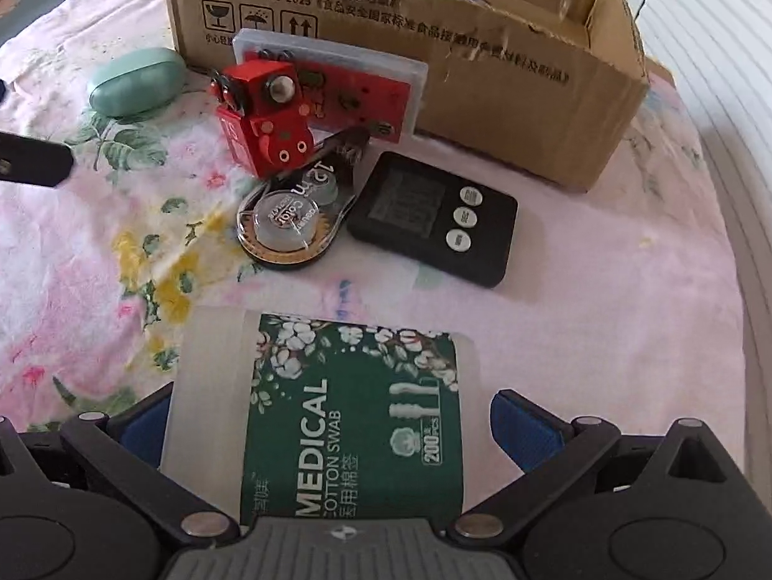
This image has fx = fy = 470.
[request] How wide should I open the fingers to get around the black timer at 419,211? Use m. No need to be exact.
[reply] About 0.07 m across.
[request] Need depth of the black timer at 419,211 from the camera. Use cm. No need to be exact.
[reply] It's 20 cm away.
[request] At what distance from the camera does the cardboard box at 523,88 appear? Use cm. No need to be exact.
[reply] Approximately 18 cm.
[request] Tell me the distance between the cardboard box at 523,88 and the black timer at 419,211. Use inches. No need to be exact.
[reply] They're about 3 in apart.
